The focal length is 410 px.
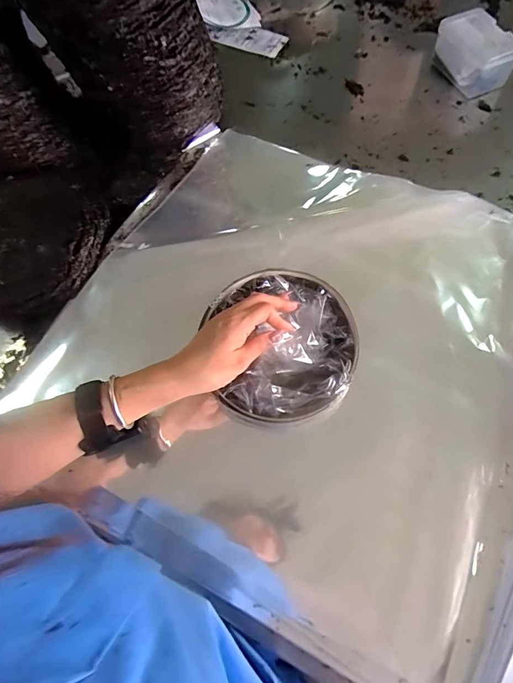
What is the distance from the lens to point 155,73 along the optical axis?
0.517m

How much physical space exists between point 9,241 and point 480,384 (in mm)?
634

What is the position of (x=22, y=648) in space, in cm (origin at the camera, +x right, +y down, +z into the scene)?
(-12.1, 15.9, 23.7)

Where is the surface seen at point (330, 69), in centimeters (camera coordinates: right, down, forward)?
(13.8, -50.1, 70.7)

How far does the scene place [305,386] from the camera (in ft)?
1.480

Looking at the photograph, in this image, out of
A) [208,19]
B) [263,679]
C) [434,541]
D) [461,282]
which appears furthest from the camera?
[208,19]

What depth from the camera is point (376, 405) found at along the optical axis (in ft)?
1.598

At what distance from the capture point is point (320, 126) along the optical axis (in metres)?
0.659

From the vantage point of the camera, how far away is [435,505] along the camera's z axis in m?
0.441

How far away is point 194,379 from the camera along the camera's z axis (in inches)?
16.16

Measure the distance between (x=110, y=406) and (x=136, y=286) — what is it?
0.197 metres

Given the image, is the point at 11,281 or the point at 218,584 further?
the point at 11,281

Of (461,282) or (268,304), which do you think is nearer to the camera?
(268,304)

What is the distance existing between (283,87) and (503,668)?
2.762 feet

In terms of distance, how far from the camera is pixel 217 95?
61.4 centimetres

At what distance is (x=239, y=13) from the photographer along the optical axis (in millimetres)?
776

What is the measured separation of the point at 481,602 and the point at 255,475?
255 millimetres

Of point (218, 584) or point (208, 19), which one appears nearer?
point (218, 584)

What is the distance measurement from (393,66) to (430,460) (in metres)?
0.690

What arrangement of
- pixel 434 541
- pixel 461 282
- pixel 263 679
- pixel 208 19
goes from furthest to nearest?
pixel 208 19 → pixel 461 282 → pixel 434 541 → pixel 263 679

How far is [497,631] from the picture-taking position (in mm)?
395

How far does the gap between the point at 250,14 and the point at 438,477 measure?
0.897m

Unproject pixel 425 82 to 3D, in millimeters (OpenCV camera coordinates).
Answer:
(303, -463, 676)
